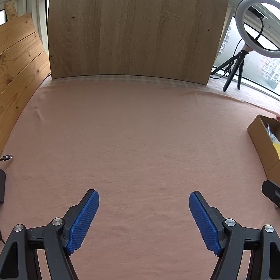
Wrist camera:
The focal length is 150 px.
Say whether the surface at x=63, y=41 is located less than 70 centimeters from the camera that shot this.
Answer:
Yes.
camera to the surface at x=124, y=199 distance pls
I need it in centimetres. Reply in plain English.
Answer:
Its depth is about 22 centimeters.
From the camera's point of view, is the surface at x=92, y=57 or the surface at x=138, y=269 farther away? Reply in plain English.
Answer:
The more distant is the surface at x=92, y=57.
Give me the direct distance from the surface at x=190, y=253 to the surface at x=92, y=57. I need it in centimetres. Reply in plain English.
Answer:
I'd say 54 centimeters.
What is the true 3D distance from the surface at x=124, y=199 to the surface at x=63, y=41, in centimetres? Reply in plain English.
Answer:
Just about 47 centimeters.
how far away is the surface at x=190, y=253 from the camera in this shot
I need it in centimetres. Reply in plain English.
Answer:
The camera is 17 centimeters from the surface at x=190, y=253.
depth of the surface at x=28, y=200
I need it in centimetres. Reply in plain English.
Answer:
Depth: 19 centimeters.
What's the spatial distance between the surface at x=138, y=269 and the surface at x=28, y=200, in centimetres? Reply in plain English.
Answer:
The distance is about 22 centimeters.
